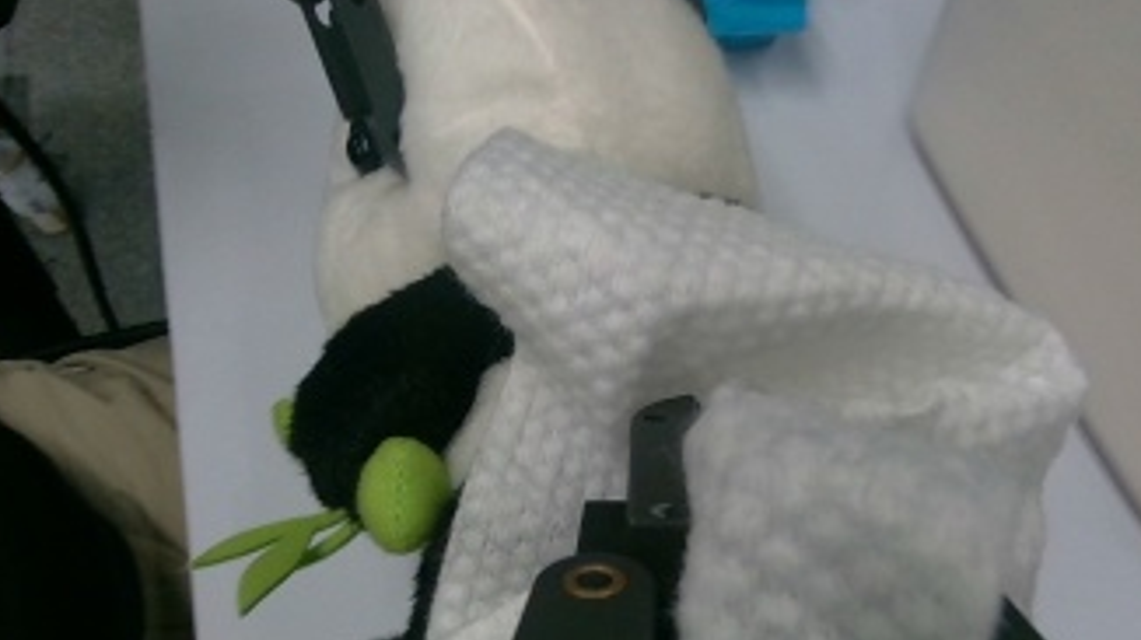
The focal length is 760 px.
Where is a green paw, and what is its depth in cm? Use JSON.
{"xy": [400, 491], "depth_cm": 12.9}
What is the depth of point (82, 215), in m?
1.148
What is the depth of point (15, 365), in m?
0.390
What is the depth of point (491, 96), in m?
0.151
